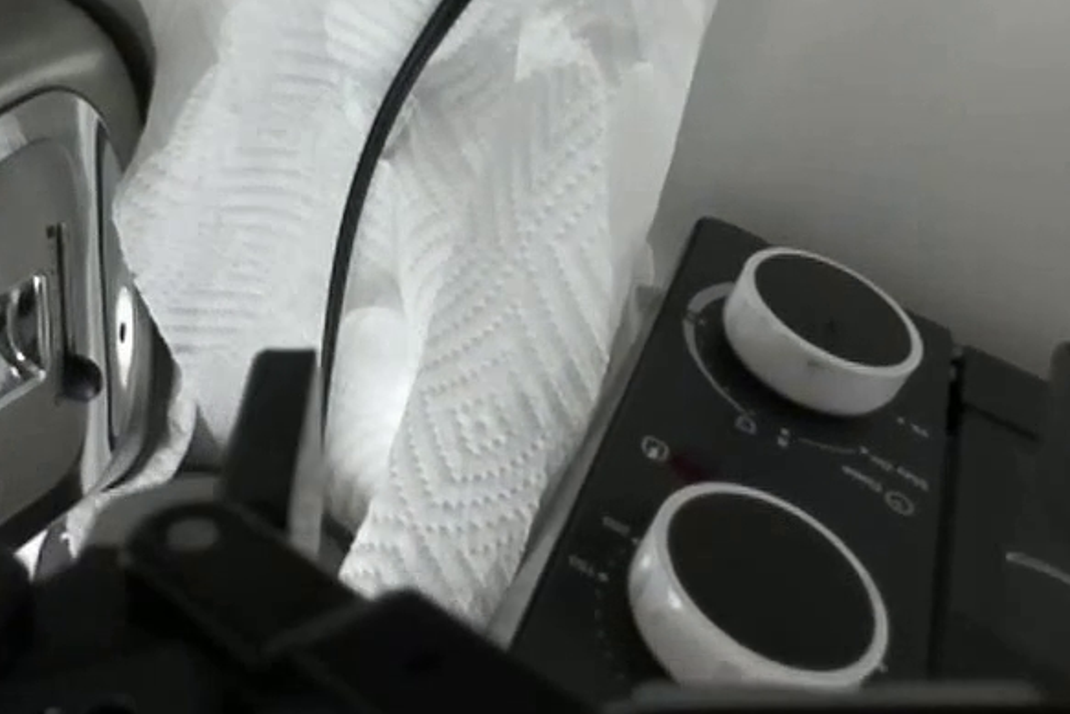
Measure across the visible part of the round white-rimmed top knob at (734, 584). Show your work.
True span ~ 4.4 cm
Edge pixels: (626, 580), (877, 590)
Span in pixels = sqrt((877 - 626)**2 + (590 - 580)**2) = 251 px
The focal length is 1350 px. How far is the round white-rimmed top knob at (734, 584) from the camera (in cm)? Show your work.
Distance from the camera = focal length * true span / span in pixels = 1350 * 4.4 / 251 = 23.7 cm
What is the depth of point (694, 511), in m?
0.231
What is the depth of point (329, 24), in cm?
37.1
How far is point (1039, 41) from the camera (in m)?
0.331
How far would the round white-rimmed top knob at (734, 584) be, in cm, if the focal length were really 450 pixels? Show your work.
Distance from the camera = focal length * true span / span in pixels = 450 * 4.4 / 251 = 7.9 cm
